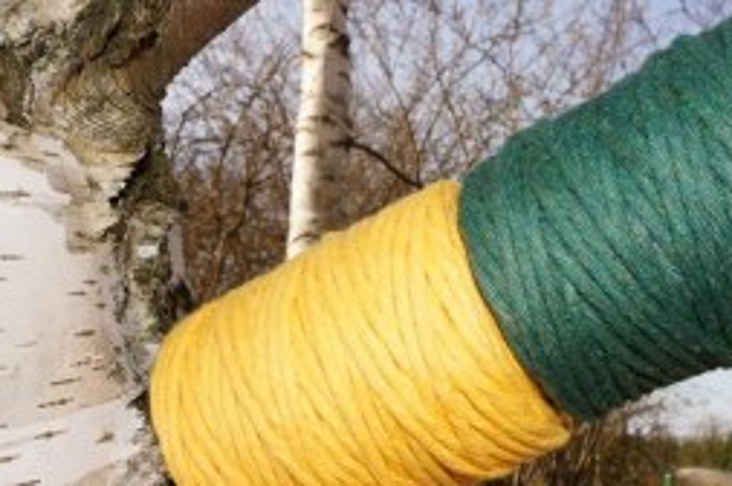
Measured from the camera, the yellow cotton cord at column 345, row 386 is 14.0in away.
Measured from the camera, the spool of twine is 13.3in away.
